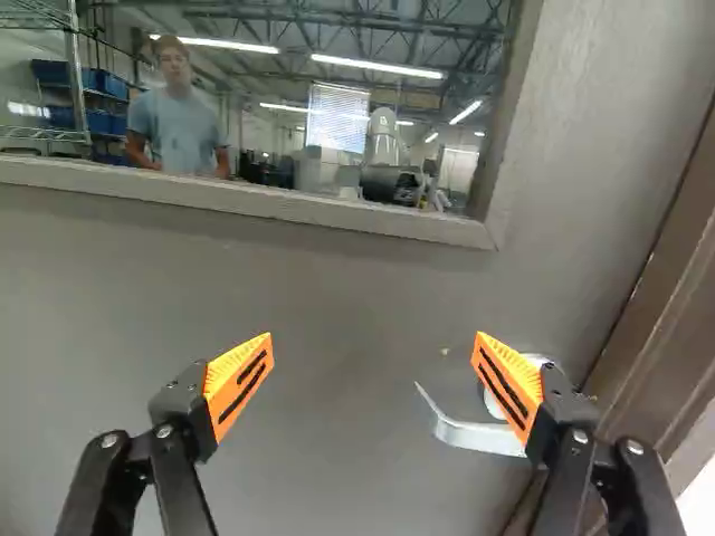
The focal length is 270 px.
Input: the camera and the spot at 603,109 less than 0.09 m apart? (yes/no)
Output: no
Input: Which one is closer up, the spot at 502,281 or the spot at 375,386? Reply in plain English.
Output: Looks like the spot at 502,281.
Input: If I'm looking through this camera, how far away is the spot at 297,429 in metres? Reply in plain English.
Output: About 0.314 m from the camera.
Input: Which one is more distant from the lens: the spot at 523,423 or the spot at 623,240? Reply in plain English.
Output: That's the spot at 623,240.
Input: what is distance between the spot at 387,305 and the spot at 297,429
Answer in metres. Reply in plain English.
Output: ~0.190 m
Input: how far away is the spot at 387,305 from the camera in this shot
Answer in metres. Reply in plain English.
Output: I'd estimate 0.258 m.
